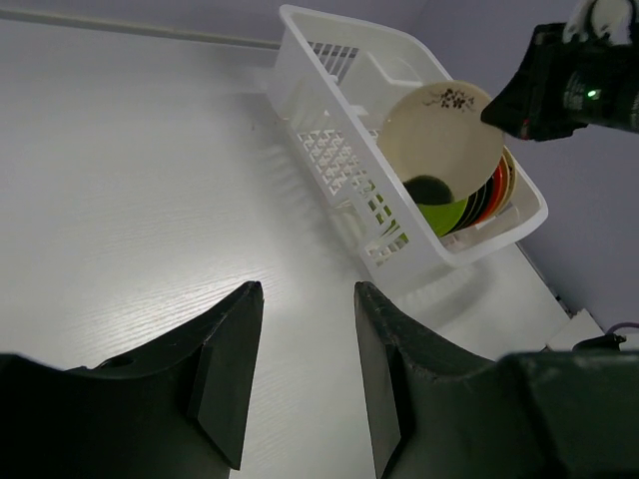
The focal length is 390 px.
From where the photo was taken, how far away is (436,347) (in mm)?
82

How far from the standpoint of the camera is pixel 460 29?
825mm

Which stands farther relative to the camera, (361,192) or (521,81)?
(361,192)

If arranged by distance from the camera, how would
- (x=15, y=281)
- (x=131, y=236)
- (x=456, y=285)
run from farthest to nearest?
(x=456, y=285), (x=131, y=236), (x=15, y=281)

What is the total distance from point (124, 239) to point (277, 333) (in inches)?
7.45

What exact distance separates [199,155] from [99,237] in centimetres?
17.3

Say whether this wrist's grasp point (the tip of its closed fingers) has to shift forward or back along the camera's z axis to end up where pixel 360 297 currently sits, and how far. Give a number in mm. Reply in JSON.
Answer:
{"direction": "back", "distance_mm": 21}

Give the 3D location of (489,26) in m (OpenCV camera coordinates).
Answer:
(0.338, -0.442, 0.781)

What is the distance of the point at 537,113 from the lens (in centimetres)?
35.2

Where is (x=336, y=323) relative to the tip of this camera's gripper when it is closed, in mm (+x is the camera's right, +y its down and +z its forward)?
(23, 79, 325)

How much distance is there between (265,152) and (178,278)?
0.247 metres

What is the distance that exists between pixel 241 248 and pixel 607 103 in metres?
0.378

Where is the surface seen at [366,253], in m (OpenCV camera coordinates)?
(0.060, 0.012, 0.525)

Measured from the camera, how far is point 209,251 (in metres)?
0.445

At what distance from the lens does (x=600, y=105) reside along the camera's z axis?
1.008ft

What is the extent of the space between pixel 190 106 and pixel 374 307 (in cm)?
53.0

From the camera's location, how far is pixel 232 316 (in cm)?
10.4

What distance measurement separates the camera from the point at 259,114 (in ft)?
2.007

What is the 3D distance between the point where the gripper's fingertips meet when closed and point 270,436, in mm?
281

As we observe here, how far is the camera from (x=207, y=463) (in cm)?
8.1

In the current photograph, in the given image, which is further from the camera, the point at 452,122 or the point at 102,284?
the point at 452,122

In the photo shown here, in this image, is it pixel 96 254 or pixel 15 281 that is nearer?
pixel 15 281

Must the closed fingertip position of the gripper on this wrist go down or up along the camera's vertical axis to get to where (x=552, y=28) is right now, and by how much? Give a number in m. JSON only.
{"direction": "up", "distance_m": 0.203}

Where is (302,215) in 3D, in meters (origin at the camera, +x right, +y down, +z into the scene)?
(-0.028, -0.042, 0.542)

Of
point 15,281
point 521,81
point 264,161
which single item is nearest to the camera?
point 15,281

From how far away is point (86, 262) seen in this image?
376 millimetres

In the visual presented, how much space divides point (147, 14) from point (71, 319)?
48.9 centimetres
